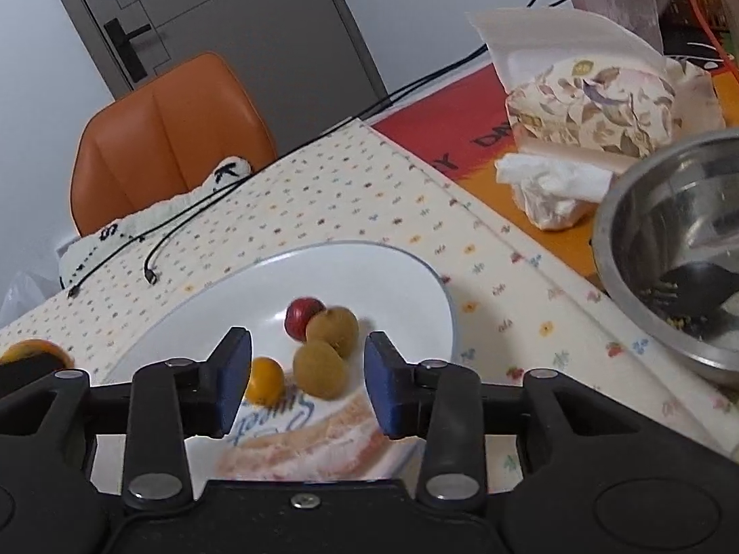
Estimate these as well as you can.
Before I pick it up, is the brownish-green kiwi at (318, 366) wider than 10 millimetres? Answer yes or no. Yes
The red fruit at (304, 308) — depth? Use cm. About 27.1 centimetres.
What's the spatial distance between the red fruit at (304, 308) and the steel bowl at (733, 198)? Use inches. I get 9.0 inches.
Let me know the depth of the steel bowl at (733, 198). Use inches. Approximately 6.8 inches.
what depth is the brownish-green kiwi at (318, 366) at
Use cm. 23.2 centimetres, roughly.
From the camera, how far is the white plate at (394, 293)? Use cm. It's about 25.0 centimetres away.
